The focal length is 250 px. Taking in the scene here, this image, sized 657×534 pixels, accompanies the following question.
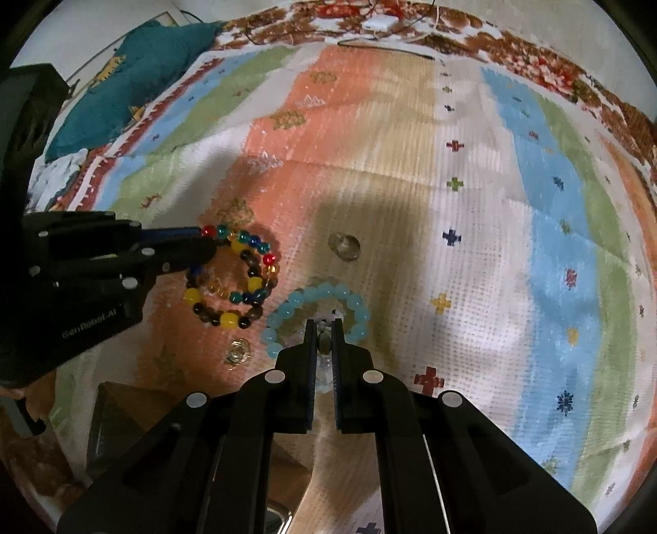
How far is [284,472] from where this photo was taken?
13.1cm

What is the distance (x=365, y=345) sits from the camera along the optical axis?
165 mm

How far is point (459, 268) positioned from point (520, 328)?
72mm

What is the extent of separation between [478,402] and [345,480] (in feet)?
0.34

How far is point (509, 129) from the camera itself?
0.24 metres

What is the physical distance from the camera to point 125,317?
2.87 inches

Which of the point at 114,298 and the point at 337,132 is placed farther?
the point at 337,132

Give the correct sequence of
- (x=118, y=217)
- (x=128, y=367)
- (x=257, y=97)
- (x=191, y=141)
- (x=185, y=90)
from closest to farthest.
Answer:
(x=128, y=367)
(x=118, y=217)
(x=191, y=141)
(x=257, y=97)
(x=185, y=90)

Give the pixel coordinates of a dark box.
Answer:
[123, 414]

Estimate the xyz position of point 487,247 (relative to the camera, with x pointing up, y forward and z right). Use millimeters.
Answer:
(18, 177, 131)

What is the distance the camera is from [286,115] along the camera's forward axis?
0.847 ft

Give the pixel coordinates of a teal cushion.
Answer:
(135,73)

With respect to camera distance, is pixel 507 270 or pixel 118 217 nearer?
pixel 507 270

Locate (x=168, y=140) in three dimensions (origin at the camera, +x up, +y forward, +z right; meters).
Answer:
(0.205, 0.304, -0.254)

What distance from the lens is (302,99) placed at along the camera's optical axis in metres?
0.29

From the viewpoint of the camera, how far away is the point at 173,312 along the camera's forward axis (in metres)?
0.19

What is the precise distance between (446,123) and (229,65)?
505 millimetres

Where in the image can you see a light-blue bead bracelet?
(324, 291)

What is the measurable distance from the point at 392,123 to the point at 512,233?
0.576ft

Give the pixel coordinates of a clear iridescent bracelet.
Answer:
[324, 366]

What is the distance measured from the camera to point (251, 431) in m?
0.06
